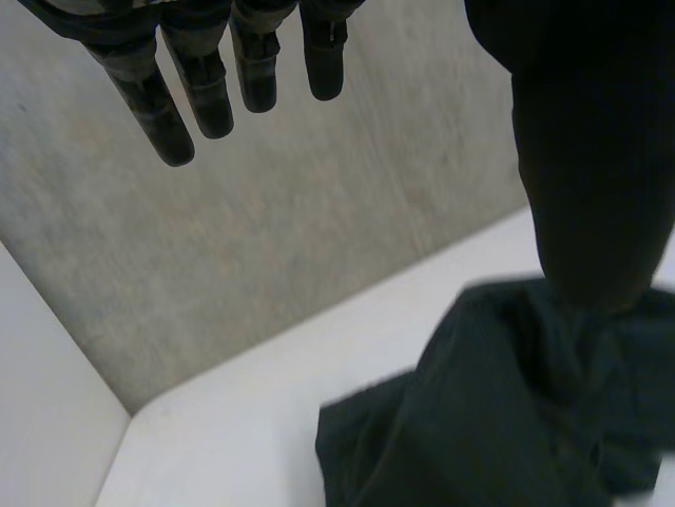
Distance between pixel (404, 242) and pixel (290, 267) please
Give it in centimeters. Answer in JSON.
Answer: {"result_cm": 20.3}
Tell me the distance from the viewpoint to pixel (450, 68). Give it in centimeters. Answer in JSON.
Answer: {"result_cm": 66.9}
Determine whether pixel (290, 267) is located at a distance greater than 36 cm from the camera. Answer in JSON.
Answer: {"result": true}
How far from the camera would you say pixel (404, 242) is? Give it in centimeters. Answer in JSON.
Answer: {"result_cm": 72.5}
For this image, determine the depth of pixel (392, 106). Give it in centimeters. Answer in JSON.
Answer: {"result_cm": 66.3}
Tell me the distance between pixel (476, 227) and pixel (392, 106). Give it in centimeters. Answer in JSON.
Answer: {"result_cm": 26.2}
